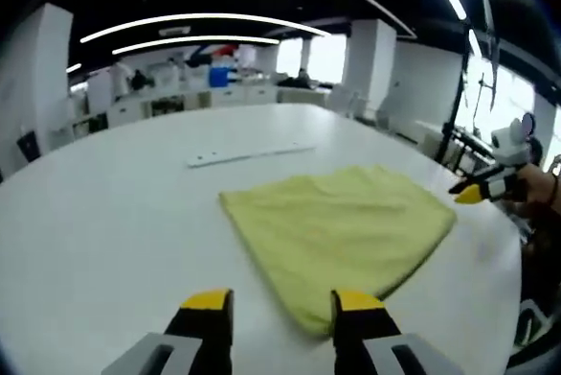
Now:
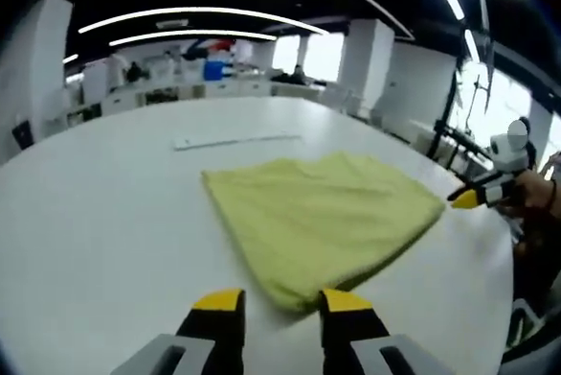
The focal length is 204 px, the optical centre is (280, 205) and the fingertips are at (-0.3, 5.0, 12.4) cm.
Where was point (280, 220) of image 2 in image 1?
[301, 244]
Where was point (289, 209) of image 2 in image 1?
[309, 232]
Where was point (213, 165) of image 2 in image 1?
[229, 184]
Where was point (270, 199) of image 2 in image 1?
[290, 222]
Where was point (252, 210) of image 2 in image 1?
[273, 234]
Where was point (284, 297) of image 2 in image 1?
[312, 324]
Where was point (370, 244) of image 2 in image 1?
[388, 262]
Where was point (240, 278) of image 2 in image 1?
[268, 306]
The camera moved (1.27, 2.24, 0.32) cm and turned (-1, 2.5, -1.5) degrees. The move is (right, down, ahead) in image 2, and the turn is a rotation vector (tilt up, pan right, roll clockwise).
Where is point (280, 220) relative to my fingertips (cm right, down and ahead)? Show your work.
Same point in image 1: (301, 244)
Lens distortion: small
With the camera's turn undone = (301, 244) rotated by (1, -2.5, 1.5) degrees = (291, 241)
Parallax in y = 241 - 220 = 21 px
Pixels from centre = 241 - 205 = 36 px
Depth = (focal length · move down - pixels from centre · move ahead) / parallax = (204 · 2.24 - 36 · 0.32) / 21 = (456.96 - 11.52) / 21 = 445.44 / 21 = 21.2 cm
Right of the camera = (x - centre x) · depth / focal length = (280 - 280) · 21.2 / 204 = 0.0 cm
Down from the camera = (y - centre y) · depth / focal length = (220 - 205) · 21.2 / 204 = 1.6 cm
Offset = (right, down, depth) - fingertips = (0.0, 1.6, 21.2) - (-0.3, 5.0, 12.4) = (0.3, -3.4, 8.8) cm
Is that point where the fingertips would close? no
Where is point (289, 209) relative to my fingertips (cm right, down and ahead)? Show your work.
Same point in image 1: (309, 232)
Lens distortion: small
With the camera's turn undone = (309, 232) rotated by (1, -2.5, 1.5) degrees = (299, 229)
Parallax in y = 229 - 209 = 20 px
Pixels from centre = 229 - 205 = 24 px
Depth = (focal length · move down - pixels from centre · move ahead) / parallax = (204 · 2.24 - 24 · 0.32) / 20 = (456.96 - 7.68) / 20 = 449.28 / 20 = 22.5 cm
Right of the camera = (x - centre x) · depth / focal length = (289 - 280) · 22.5 / 204 = 1.0 cm
Down from the camera = (y - centre y) · depth / focal length = (209 - 205) · 22.5 / 204 = 0.4 cm
Offset = (right, down, depth) - fingertips = (1.0, 0.4, 22.5) - (-0.3, 5.0, 12.4) = (1.3, -4.6, 10.1) cm
Is that point where the fingertips would close? no
